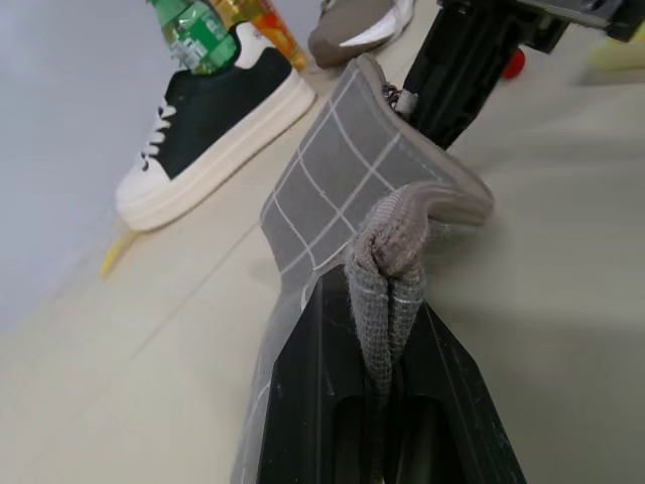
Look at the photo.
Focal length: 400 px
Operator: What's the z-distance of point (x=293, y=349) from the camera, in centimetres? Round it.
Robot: 6 cm
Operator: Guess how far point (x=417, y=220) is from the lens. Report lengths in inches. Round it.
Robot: 3 in
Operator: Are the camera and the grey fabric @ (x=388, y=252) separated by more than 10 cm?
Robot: No
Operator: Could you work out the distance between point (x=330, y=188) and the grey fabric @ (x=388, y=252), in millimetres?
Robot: 97 mm
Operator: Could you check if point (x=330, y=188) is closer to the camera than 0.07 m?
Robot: No
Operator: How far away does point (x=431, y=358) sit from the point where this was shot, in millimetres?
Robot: 62 mm
